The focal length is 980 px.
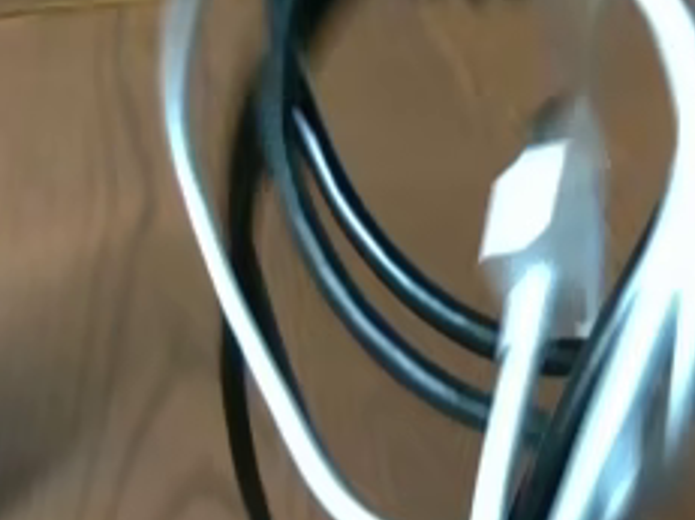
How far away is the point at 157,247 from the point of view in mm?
614

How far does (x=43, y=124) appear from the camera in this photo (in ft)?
2.476

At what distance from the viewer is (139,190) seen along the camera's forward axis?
667 mm

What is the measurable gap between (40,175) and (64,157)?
24mm

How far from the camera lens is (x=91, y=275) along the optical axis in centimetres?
59.8

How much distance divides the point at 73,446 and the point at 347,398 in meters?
0.132

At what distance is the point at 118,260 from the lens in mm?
609

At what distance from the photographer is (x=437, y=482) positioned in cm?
44.0

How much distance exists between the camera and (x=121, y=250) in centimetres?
61.5

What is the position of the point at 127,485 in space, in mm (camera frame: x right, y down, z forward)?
(-98, 104, 463)

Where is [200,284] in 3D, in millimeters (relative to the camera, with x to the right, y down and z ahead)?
(-82, 14, 581)

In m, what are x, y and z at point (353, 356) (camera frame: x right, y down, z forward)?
(0.005, 0.050, 0.515)

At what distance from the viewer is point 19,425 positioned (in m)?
0.504

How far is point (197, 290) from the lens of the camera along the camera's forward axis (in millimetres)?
576
